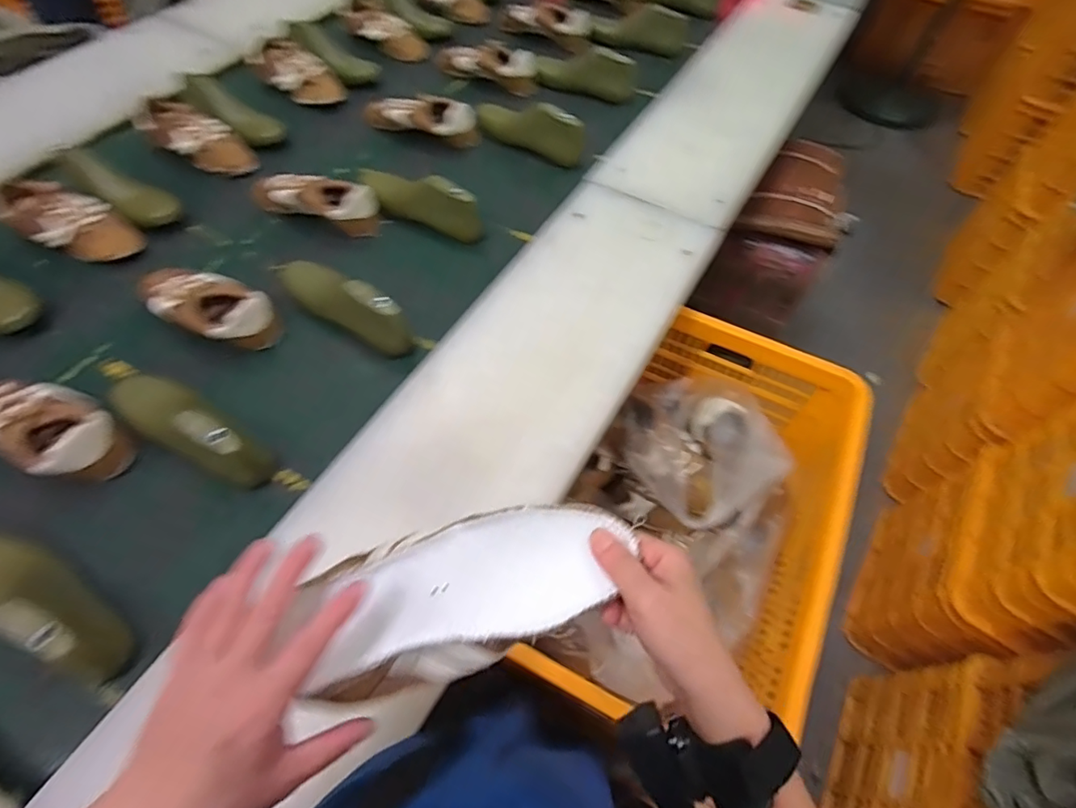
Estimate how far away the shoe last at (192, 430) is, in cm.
63.3
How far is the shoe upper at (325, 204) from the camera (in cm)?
88.7
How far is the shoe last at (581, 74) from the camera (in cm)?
109.9
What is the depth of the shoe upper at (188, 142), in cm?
95.9
